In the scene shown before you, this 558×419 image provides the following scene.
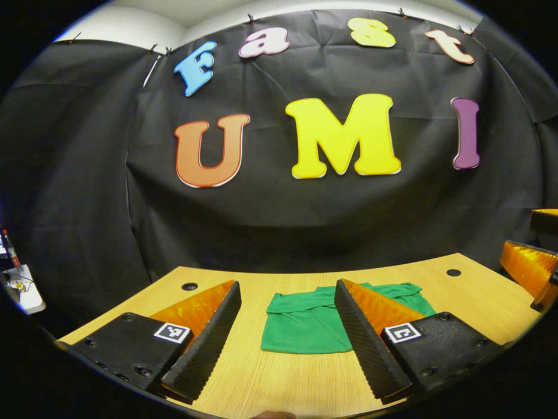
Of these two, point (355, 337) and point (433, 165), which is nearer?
point (355, 337)

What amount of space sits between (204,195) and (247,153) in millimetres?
206

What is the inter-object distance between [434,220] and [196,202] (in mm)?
802

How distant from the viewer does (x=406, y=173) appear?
17.06 inches

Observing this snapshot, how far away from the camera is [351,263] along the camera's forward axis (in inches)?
21.17

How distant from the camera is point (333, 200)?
0.515 m

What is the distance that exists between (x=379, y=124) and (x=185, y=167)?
0.640m

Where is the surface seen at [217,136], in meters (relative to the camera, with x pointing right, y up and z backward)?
(-0.209, 0.278, -0.561)

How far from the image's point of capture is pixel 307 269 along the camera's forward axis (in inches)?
22.43

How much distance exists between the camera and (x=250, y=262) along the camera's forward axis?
23.53 inches

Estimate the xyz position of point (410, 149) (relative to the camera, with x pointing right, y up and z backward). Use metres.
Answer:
(0.371, 0.198, -0.412)

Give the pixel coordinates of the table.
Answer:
[290,378]

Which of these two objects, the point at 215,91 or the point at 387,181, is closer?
the point at 387,181

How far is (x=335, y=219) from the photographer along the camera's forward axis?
1.702ft

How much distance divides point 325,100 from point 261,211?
1.428 ft

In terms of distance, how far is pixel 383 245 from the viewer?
0.502 meters

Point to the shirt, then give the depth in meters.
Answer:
(304, 329), 0.310 meters

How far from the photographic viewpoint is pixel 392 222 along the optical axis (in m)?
0.480

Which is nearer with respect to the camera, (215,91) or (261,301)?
(261,301)
